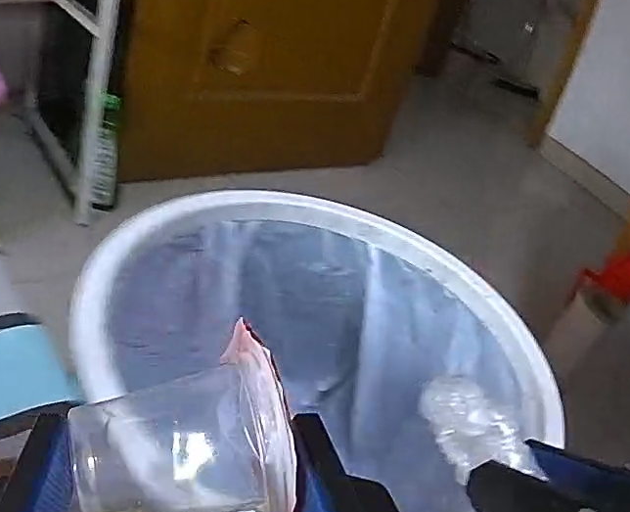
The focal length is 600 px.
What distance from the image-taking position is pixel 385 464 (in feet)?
1.23

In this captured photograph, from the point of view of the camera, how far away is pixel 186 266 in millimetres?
341

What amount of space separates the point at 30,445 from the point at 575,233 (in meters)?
2.12

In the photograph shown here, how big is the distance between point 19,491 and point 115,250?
8.08 inches

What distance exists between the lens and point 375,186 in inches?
66.71

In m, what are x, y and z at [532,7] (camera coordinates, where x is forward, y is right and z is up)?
(3.350, 1.416, 1.508)

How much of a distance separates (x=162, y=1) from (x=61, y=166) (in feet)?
1.39

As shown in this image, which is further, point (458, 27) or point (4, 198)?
point (458, 27)

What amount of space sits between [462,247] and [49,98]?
110.2 centimetres

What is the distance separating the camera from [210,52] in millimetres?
1214

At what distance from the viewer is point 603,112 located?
2.28 meters

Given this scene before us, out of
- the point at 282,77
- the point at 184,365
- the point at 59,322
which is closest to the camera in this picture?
the point at 184,365

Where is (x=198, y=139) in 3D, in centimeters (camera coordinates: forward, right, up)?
(133.1, -26.0, 26.5)

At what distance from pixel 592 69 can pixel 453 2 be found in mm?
864

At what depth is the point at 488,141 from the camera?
2.42 meters

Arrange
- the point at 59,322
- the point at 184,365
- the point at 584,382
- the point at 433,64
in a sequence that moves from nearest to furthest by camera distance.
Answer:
the point at 184,365, the point at 584,382, the point at 59,322, the point at 433,64

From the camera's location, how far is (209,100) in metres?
1.29

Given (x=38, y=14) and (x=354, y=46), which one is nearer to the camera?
(x=38, y=14)

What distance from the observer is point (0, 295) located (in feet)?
0.79

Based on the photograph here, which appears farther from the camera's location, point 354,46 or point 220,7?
point 354,46

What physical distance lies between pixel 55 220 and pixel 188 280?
0.89 metres

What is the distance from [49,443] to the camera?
100 mm

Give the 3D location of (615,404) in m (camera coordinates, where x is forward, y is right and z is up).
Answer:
(0.735, 0.422, -0.194)
